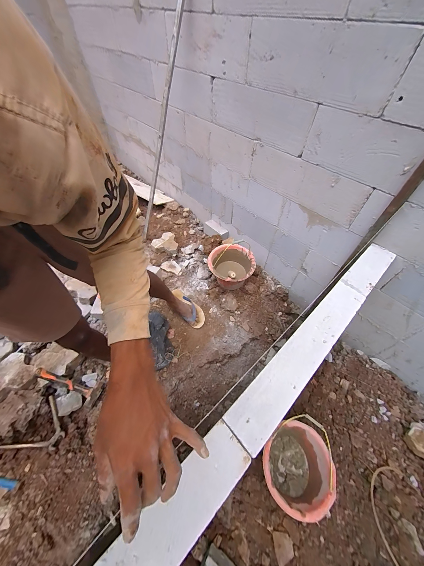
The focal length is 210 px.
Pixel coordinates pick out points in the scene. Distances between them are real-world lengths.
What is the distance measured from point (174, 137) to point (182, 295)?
3.814ft

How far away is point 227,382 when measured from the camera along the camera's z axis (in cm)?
121.4

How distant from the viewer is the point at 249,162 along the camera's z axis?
3.546 feet

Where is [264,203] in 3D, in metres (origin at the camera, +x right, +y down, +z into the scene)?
(0.314, -0.475, 1.163)

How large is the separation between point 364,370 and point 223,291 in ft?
3.009

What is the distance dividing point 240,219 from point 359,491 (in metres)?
1.481

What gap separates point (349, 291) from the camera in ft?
2.337

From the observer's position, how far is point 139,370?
0.279 m

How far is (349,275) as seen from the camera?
74.9 centimetres

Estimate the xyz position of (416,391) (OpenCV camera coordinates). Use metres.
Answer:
(1.099, 0.567, 1.104)

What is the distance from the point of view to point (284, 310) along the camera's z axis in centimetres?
145.6

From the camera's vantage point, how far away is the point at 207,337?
46.54 inches

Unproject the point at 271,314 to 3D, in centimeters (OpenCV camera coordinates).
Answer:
(40.6, 20.0, 138.9)

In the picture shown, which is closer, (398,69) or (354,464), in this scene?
(398,69)

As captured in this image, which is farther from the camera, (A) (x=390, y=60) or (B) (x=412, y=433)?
(B) (x=412, y=433)

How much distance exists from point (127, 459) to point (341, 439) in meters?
1.230

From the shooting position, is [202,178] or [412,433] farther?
[202,178]

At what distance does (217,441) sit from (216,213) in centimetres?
141.3

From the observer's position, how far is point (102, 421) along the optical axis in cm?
25.3

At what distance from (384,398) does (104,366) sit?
4.749ft

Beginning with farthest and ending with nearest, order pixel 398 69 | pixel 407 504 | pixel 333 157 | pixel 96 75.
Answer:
pixel 96 75, pixel 407 504, pixel 333 157, pixel 398 69

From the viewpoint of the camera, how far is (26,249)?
1.583ft

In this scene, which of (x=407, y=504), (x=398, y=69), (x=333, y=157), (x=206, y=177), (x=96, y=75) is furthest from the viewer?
(x=96, y=75)
